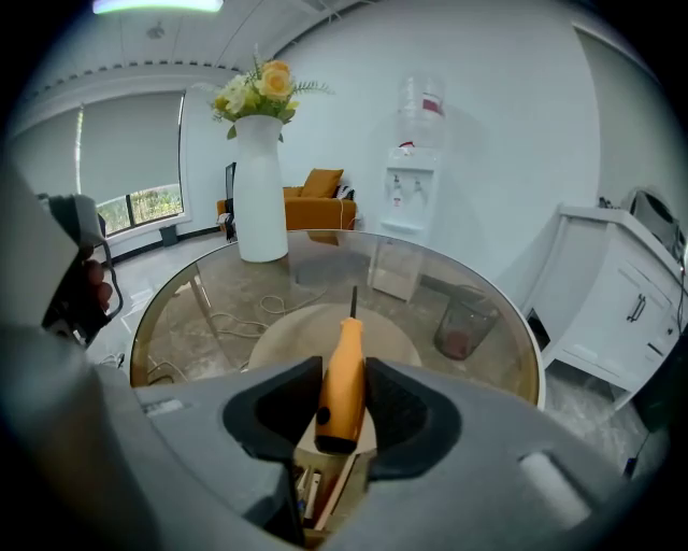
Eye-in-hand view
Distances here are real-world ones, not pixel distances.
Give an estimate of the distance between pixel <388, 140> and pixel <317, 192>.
~0.685 meters

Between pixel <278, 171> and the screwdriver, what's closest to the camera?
the screwdriver

